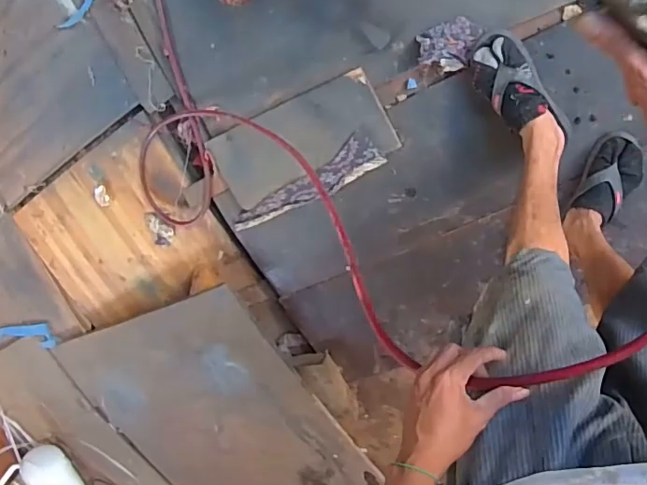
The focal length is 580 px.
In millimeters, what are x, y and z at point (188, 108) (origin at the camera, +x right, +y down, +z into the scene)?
(-307, -284, 1229)

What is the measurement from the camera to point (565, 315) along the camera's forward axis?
0.612 metres

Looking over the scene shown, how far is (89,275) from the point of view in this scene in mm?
1602

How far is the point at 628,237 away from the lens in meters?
1.076

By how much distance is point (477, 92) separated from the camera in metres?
0.986

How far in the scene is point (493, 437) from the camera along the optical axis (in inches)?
20.84

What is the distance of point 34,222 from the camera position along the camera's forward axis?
5.186 ft

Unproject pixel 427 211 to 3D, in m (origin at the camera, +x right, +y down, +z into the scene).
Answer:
(0.216, -0.064, 1.185)

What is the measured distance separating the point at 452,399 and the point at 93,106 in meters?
1.159

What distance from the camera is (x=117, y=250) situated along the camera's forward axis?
1.525m

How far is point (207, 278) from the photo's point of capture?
4.834 ft

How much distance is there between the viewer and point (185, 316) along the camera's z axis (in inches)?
55.35

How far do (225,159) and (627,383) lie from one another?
3.068ft

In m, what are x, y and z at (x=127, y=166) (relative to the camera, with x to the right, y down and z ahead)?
(-0.495, -0.171, 1.369)
